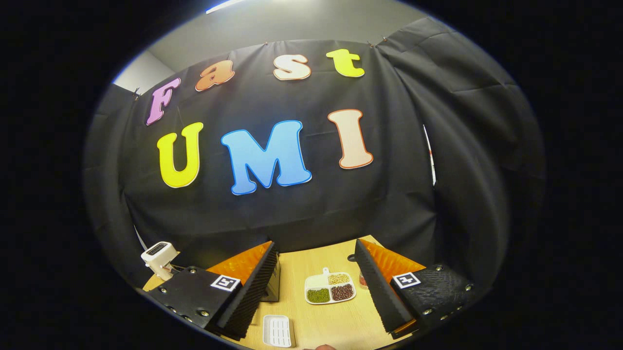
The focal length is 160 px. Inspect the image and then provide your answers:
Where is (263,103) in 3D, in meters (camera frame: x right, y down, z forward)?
(-0.217, -0.368, 0.588)

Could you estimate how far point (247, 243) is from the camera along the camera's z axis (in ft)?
2.053

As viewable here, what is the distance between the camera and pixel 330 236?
2.160 ft

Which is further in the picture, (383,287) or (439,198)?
(439,198)

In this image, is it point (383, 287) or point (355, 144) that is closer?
point (383, 287)

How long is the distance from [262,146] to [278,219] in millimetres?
357

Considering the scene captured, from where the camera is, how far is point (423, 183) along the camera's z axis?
2.106ft

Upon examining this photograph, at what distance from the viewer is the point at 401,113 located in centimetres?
64.0

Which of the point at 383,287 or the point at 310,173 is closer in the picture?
the point at 383,287

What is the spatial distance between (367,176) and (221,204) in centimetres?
66.2

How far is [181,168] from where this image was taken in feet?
1.736

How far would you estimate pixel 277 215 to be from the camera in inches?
24.99

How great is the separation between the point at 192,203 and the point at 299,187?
1.699ft

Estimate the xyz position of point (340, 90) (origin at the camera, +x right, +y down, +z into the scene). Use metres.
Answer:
(0.132, -0.478, 0.632)

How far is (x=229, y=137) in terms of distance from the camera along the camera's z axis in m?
0.577

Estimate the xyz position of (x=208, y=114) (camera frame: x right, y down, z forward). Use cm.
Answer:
(-47.7, -32.6, 53.9)

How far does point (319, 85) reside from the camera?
2.020 feet

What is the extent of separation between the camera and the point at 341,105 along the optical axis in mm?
638

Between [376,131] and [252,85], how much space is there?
0.633 metres

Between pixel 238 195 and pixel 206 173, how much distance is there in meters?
0.188

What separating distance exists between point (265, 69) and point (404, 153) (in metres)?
0.837
